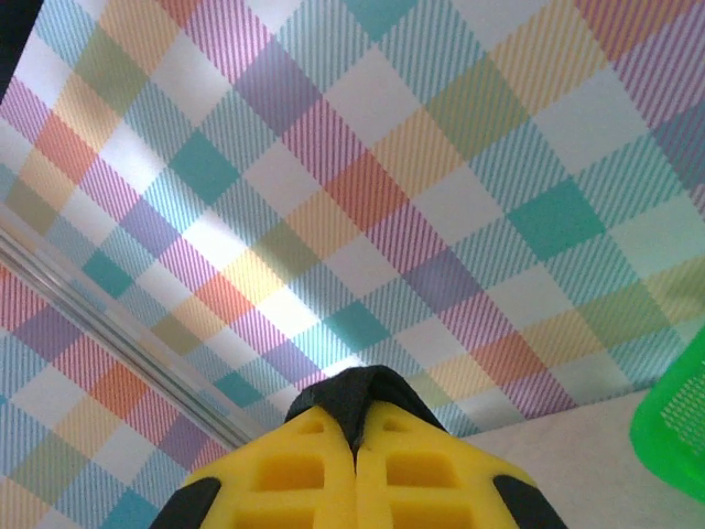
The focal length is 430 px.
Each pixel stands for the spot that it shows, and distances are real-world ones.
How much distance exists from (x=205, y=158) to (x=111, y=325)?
48.3 cm

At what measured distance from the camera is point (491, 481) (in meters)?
0.06

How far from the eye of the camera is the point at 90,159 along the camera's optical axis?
685 millimetres

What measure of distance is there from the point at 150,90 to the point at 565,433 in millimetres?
786

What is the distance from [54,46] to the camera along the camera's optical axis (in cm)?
59.5

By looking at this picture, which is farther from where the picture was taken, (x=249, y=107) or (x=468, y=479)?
(x=249, y=107)

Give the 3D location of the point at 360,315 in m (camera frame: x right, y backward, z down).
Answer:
(0.022, -0.716, 0.082)

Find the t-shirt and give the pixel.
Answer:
[358, 397]

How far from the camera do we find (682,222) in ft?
1.66

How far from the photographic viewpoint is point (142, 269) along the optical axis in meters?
0.79

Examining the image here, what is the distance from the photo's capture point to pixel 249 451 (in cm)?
7.0

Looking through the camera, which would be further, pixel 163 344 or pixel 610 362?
pixel 163 344

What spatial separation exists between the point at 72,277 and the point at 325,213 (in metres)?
0.58

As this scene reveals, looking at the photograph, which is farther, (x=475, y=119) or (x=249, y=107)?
(x=249, y=107)

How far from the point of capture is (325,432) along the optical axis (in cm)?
7.7

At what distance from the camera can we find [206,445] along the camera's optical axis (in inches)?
37.77

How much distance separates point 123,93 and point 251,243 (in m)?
0.28

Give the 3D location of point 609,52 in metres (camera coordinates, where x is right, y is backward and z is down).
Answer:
(0.268, -0.437, -0.218)
